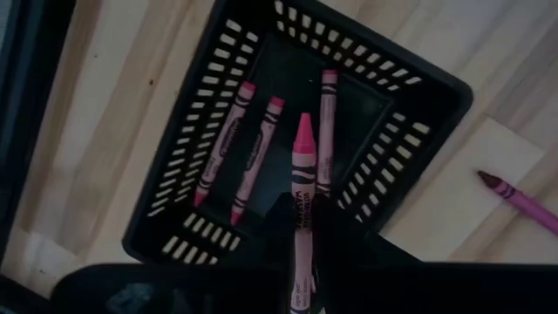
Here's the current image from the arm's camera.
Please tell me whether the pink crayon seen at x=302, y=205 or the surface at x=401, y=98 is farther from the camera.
the surface at x=401, y=98
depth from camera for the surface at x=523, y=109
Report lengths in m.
0.159 m
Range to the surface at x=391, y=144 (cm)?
14.9 cm
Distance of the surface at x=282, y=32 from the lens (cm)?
15.8 cm
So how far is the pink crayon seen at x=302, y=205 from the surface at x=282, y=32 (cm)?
10.3 cm
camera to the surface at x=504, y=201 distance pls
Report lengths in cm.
17.4 cm
